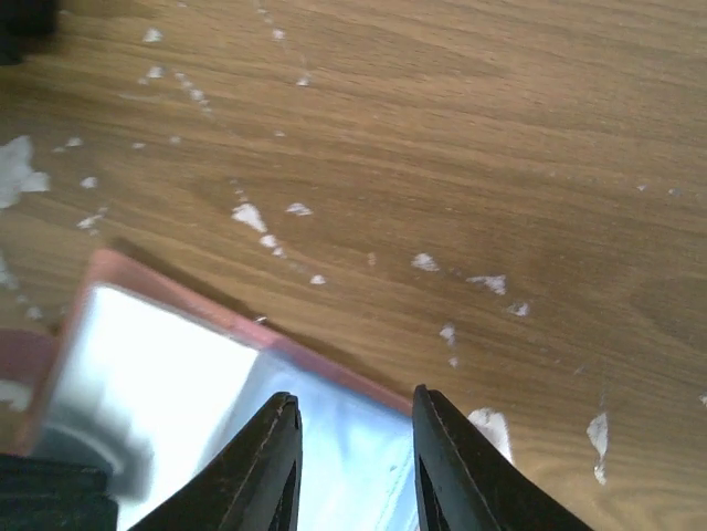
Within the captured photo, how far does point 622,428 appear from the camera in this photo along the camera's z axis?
141mm

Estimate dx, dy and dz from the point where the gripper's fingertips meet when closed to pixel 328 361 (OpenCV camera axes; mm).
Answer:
(-10, 1, 59)

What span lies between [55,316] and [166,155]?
7.7 centimetres

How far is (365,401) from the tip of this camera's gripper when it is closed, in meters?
0.058

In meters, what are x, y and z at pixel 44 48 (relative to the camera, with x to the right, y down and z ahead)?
(-0.127, -0.090, 0.176)

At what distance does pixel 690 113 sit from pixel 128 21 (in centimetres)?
21.1

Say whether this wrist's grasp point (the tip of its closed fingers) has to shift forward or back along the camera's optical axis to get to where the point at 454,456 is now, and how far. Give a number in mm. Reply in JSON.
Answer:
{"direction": "back", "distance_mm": 26}

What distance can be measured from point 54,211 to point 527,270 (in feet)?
0.597

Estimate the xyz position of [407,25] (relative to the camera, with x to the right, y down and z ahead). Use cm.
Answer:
(1.9, -8.9, 15.8)

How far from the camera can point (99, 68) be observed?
172 millimetres

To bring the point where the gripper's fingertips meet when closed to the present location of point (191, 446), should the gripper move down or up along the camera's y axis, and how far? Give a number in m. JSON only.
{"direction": "down", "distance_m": 0.033}

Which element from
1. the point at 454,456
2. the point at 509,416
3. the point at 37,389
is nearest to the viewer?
the point at 454,456

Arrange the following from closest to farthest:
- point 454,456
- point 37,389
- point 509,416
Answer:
1. point 454,456
2. point 509,416
3. point 37,389

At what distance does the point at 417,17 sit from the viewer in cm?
15.7

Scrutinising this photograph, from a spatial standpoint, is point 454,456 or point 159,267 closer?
point 454,456

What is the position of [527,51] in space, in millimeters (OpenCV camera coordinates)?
(61, -76, 152)

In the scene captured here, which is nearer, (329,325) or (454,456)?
(454,456)

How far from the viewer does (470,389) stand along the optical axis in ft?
0.485

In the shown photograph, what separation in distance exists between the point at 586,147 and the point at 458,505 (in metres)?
0.129

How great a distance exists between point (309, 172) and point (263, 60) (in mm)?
48

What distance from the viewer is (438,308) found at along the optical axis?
0.494 ft

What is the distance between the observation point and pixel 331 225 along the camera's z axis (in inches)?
6.18

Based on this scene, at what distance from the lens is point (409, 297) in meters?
0.152

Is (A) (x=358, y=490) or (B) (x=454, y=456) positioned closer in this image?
(B) (x=454, y=456)

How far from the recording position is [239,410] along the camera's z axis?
157 millimetres

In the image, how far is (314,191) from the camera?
158 mm

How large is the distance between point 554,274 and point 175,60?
0.535ft
